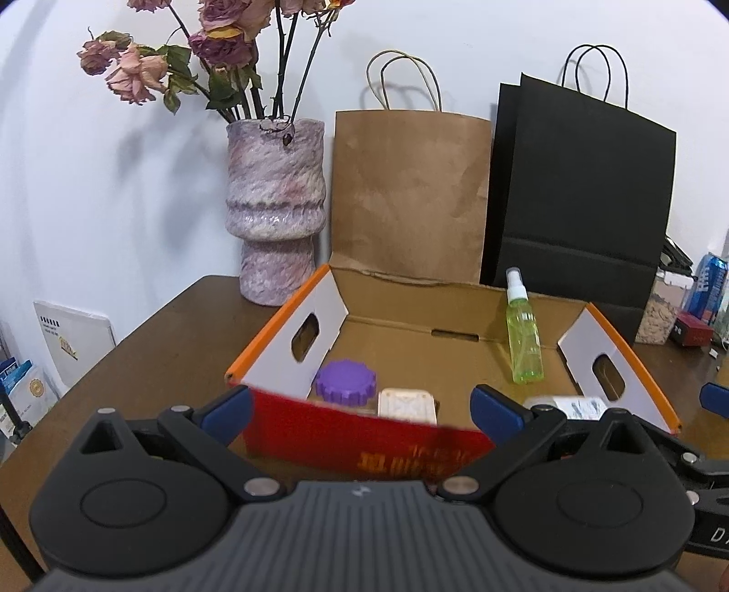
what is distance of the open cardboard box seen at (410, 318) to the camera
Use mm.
409 millimetres.
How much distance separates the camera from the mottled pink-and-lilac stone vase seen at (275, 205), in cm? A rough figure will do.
37 centimetres.
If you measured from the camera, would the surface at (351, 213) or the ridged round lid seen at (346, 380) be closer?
The ridged round lid seen at (346, 380).
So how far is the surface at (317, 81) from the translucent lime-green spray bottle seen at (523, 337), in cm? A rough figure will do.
43 centimetres.
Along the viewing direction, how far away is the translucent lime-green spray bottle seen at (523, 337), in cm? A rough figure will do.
32 centimetres.
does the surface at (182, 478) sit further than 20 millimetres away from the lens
Yep.
